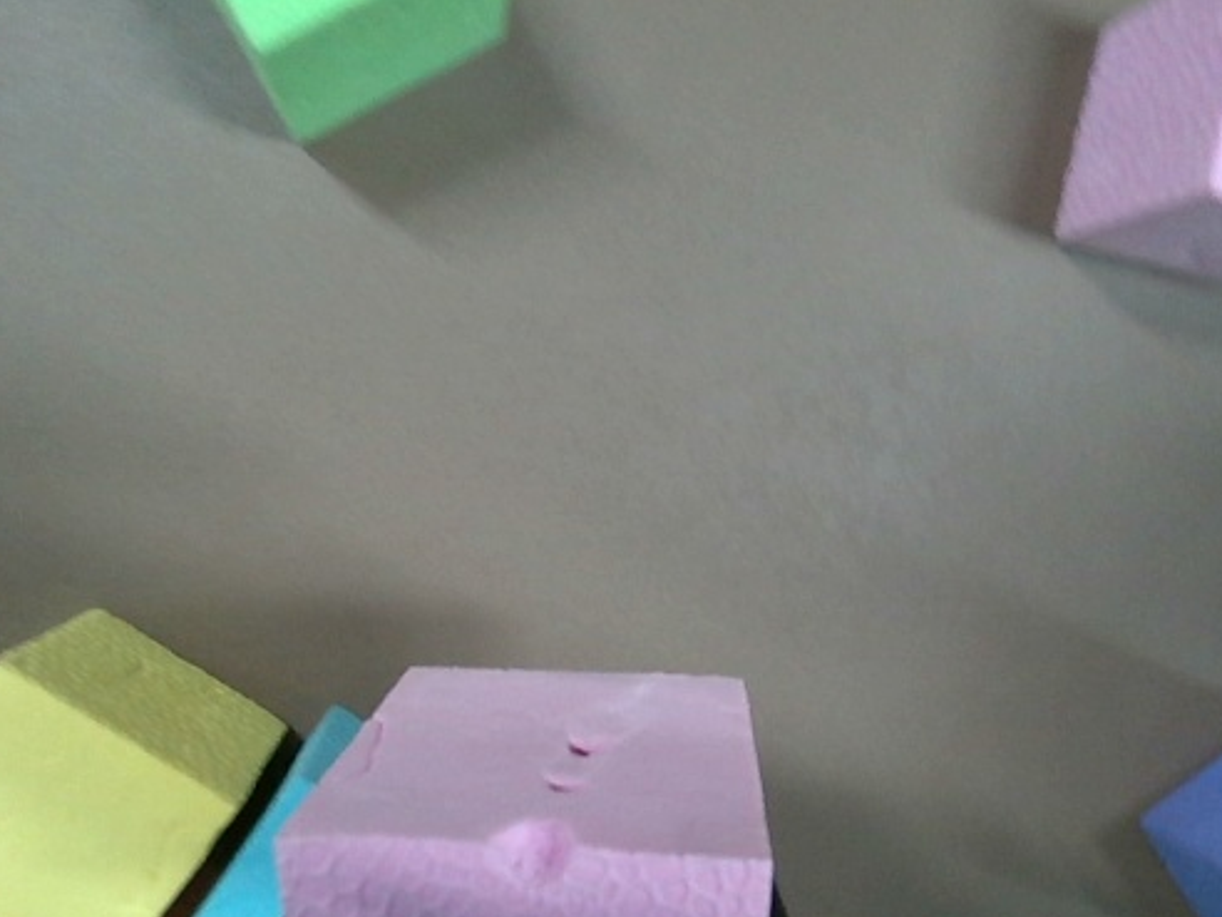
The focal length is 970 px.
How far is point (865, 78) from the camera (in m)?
0.26
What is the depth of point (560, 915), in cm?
11.5
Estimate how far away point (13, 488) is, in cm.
24.7
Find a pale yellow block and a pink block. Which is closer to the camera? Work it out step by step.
Pale yellow block: pixel (53, 821), depth ≈ 20.4 cm
Pink block: pixel (530, 871), depth ≈ 11.4 cm
Comparison: 11.4 < 20.4
Answer: pink block
